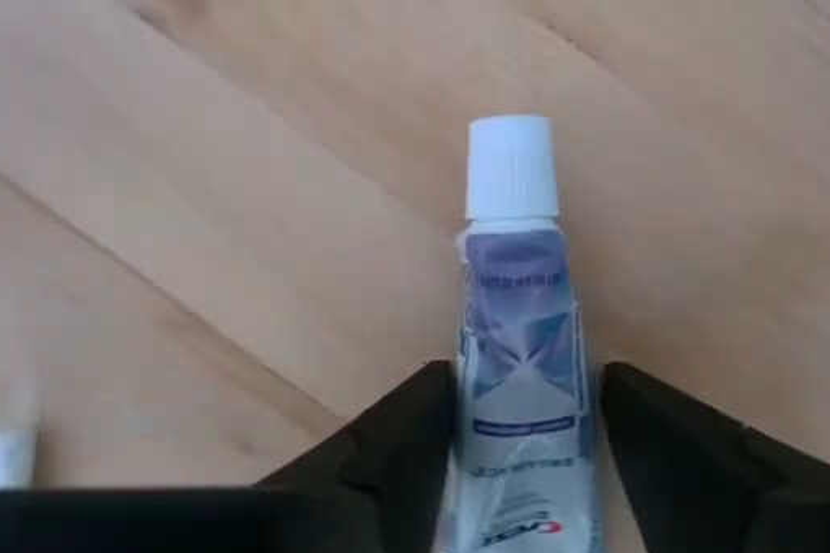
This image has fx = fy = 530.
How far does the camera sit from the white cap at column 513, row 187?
about 0.090 metres
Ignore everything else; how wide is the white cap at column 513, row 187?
about 0.015 metres
